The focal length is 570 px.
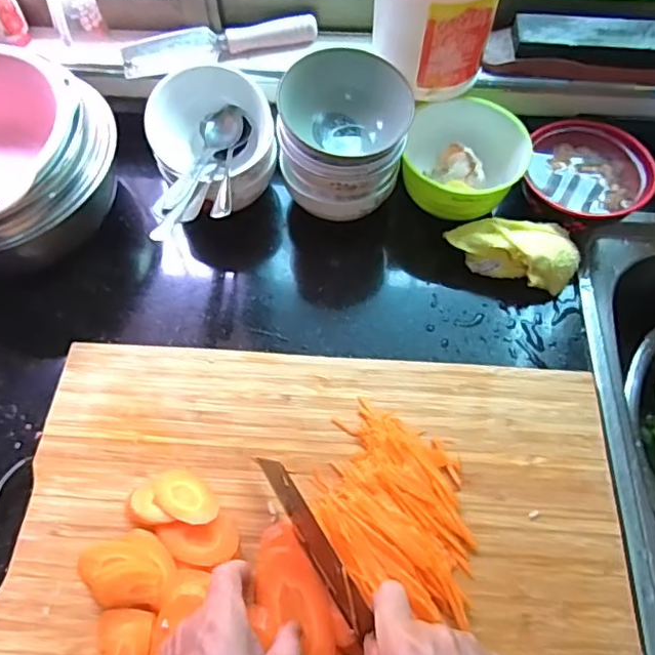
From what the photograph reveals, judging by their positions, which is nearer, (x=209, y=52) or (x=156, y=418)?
(x=156, y=418)

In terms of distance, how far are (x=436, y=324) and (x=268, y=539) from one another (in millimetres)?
234

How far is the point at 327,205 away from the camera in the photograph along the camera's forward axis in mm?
533

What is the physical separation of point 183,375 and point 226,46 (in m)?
0.332

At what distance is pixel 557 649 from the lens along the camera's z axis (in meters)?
0.399

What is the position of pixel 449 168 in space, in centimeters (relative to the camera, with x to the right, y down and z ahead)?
(12.1, -15.8, 55.9)

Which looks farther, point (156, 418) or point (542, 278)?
point (542, 278)

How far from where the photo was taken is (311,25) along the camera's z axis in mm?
562

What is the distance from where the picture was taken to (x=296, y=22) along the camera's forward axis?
558 mm

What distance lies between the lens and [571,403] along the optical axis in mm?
474

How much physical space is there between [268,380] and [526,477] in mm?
216

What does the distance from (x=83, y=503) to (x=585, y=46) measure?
1.927 ft

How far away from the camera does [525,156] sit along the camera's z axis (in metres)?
0.528

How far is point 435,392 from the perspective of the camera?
476mm

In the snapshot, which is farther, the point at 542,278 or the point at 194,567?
the point at 542,278

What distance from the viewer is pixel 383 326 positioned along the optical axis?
0.522 m

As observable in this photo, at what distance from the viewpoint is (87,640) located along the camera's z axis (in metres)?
0.397

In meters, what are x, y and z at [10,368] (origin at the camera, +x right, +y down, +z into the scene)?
(-0.281, 0.036, 0.511)

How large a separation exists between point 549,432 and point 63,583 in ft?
1.237

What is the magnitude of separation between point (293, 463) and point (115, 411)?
0.151 metres

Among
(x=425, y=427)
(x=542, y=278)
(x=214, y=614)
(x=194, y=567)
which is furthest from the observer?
(x=542, y=278)

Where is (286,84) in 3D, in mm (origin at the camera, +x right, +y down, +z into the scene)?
(-34, -205, 469)

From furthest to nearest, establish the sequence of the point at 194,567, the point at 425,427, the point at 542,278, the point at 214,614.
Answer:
the point at 542,278 → the point at 425,427 → the point at 194,567 → the point at 214,614
